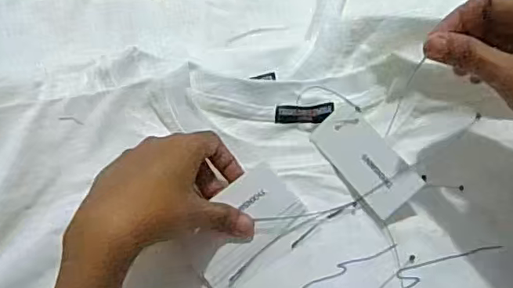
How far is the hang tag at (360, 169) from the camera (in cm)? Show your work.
Edge pixels: (324, 120), (404, 203)
True size ~ 8.6 cm
Size in the image = sqrt((404 - 324)**2 + (203 - 120)**2) = 115 px
Focal length ~ 550 px
Distance = focal length * true size / size in the image = 550 * 8.6 / 115 = 41.1 cm
